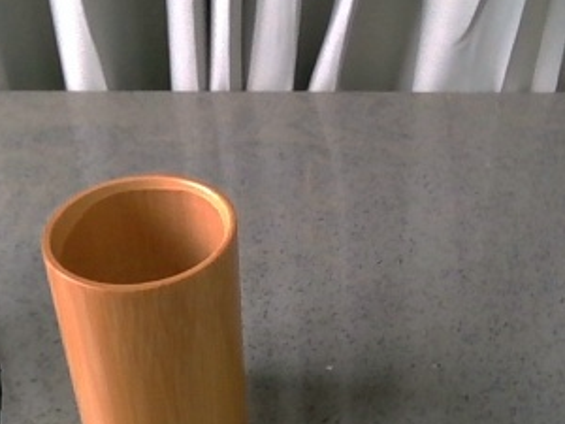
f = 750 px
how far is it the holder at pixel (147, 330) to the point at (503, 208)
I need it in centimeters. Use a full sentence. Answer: Taking depth into account, the holder at pixel (147, 330) and the point at (503, 208) are 33.8 cm apart.
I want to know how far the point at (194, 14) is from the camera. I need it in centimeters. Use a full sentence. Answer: Looking through the camera, the point at (194, 14) is about 66.1 cm away.
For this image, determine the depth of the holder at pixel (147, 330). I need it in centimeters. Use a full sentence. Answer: The holder at pixel (147, 330) has a depth from the camera of 28.7 cm.
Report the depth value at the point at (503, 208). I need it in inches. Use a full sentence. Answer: The point at (503, 208) has a depth from the camera of 21.6 in.
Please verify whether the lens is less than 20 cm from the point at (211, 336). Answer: No
